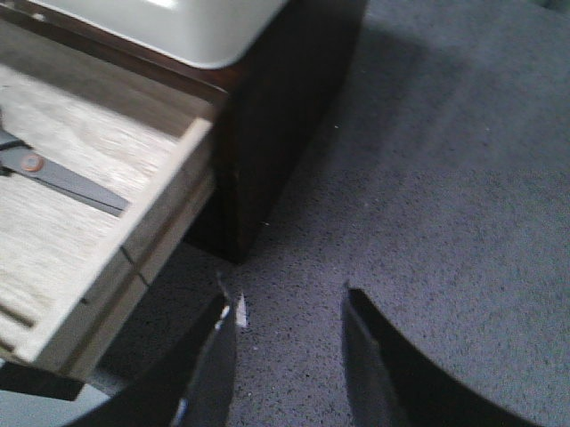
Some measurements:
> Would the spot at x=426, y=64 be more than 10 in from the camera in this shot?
yes
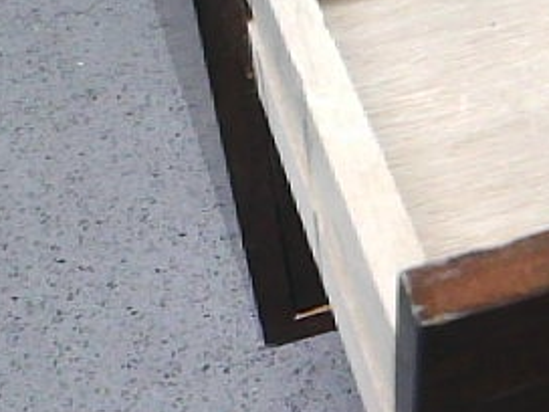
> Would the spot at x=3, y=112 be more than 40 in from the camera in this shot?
no
